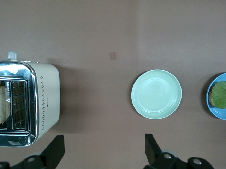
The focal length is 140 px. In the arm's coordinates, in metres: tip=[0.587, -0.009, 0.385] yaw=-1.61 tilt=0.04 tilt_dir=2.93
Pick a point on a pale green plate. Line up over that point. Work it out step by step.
Pale green plate: pixel (156, 94)
Where the gripper would land: (112, 89)
Gap right in the picture ≈ 0.177 m
Gap up in the picture ≈ -0.025 m
Picture right, in the arm's axes = (cos(yaw), sin(yaw)) = (cos(-1.61), sin(-1.61)) = (-0.039, -0.999)
Picture up, in the arm's axes = (-sin(yaw), cos(yaw)) = (0.999, -0.039)
Move = gap right × picture right + gap up × picture up = 0.177 × (-0.039, -0.999) + (-0.025) × (0.999, -0.039) = (-0.032, -0.176) m
Goal = tip + move = (0.587, -0.009) + (-0.032, -0.176) = (0.555, -0.185) m
Length of the move = √((-0.032)² + (-0.176)²) = 0.179 m
Lined up before the move (within 0.02 m)? 0.179 ≥ 0.02, so no
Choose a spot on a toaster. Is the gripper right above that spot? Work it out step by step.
Toaster: pixel (42, 102)
Where the gripper would land: (112, 89)
Gap right in the picture ≈ -0.205 m
Gap up in the picture ≈ -0.012 m
Picture right, in the arm's axes = (cos(yaw), sin(yaw)) = (cos(-1.61), sin(-1.61)) = (-0.039, -0.999)
Picture up, in the arm's axes = (-sin(yaw), cos(yaw)) = (0.999, -0.039)
Move = gap right × picture right + gap up × picture up = -0.205 × (-0.039, -0.999) + (-0.012) × (0.999, -0.039) = (-0.004, 0.205) m
Goal = tip + move = (0.587, -0.009) + (-0.004, 0.205) = (0.583, 0.196) m
Length of the move = √((-0.004)² + 0.205²) = 0.205 m
Lined up (within 0.02 m)? 0.205 ≥ 0.02, so no
